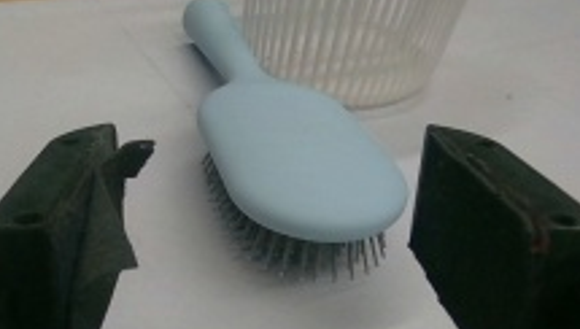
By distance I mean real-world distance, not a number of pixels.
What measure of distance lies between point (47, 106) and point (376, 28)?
0.576 feet

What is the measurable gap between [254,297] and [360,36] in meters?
0.158

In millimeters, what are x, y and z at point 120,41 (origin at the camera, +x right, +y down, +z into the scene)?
(-107, -77, 367)

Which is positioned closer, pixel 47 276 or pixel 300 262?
pixel 47 276

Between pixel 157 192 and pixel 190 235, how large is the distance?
3.0 centimetres

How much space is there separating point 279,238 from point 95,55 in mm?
187

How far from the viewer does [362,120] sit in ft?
1.137

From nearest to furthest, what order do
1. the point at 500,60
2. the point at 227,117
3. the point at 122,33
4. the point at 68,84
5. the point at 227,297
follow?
1. the point at 227,297
2. the point at 227,117
3. the point at 68,84
4. the point at 122,33
5. the point at 500,60

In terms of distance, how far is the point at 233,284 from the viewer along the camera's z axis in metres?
0.227

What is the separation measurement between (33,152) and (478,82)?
11.48 inches

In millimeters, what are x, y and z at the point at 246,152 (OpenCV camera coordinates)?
(-17, -4, 230)

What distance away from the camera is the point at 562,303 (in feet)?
0.273

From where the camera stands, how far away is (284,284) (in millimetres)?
232

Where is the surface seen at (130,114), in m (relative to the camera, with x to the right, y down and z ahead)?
(-0.084, -0.026, 0.305)

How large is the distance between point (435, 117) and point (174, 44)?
169 mm

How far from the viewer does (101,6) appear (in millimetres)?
400

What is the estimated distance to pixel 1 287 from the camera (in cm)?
7.4

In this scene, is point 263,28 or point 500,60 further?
point 500,60

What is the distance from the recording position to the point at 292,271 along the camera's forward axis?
0.239 metres

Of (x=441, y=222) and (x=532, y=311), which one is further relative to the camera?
(x=441, y=222)

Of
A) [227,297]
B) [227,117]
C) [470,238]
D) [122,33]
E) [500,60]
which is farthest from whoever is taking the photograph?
[500,60]

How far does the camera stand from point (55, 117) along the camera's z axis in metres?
0.291

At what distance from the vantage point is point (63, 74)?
324mm
